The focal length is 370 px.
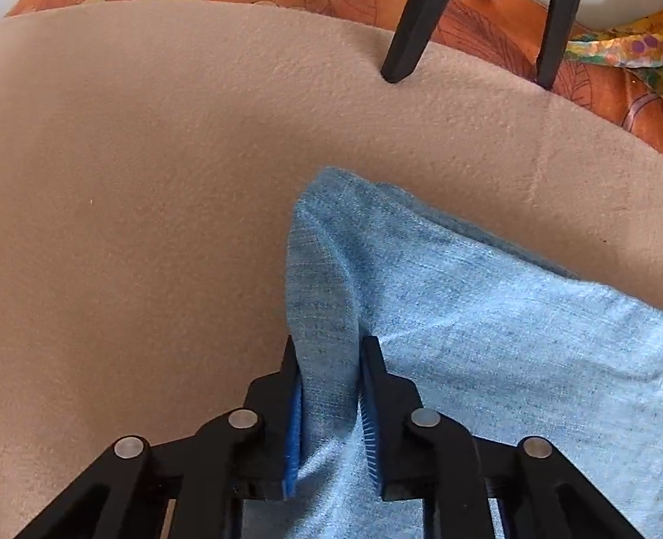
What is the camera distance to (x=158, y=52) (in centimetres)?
16.7

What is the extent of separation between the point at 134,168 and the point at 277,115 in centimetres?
7.1

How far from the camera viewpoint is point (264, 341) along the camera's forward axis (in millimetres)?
134

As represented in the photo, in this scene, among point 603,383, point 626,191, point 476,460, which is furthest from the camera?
point 626,191

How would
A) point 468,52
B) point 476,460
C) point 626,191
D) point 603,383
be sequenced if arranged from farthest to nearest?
point 468,52
point 626,191
point 603,383
point 476,460

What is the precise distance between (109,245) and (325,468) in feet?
0.421

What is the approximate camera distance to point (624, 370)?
0.115m

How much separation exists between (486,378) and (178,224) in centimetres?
13.5

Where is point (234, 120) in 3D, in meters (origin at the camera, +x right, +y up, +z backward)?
(-0.044, 0.067, -0.153)

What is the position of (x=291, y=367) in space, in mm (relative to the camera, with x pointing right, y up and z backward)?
(-11, -28, -102)

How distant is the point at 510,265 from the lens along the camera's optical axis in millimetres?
121

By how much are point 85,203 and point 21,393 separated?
4.15 inches

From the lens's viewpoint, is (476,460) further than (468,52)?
No

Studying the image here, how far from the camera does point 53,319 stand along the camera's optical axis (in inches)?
5.47

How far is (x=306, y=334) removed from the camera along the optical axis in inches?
4.39

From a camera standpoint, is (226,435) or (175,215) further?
(175,215)

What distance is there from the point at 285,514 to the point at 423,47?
18.8 cm

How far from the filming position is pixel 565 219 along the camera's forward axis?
0.138 meters

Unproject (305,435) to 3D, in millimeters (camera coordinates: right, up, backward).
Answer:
(-8, -48, -100)

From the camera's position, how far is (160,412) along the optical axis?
13.0cm

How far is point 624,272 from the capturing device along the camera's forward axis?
5.17 inches

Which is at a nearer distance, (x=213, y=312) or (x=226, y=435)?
(x=226, y=435)

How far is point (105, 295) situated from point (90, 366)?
33 millimetres
